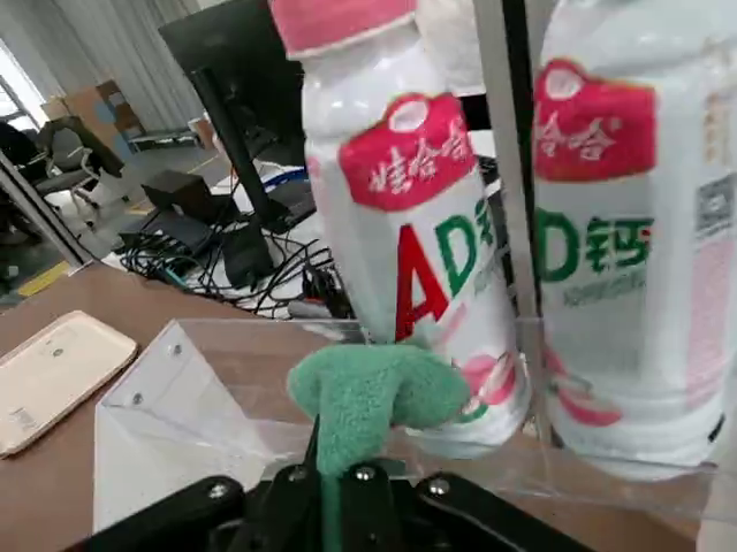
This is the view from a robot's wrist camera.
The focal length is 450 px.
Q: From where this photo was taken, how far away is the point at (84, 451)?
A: 56.6 cm
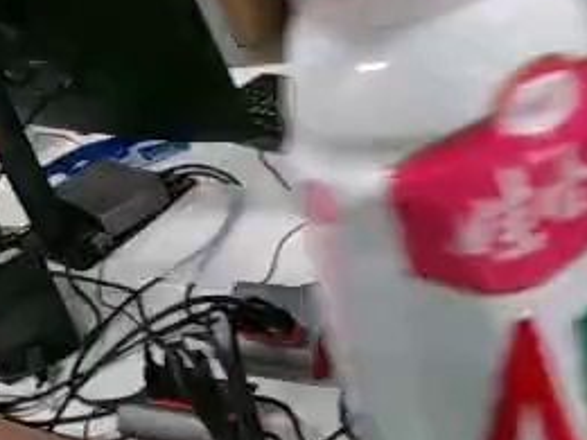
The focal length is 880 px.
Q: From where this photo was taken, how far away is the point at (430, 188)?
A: 12.6 cm
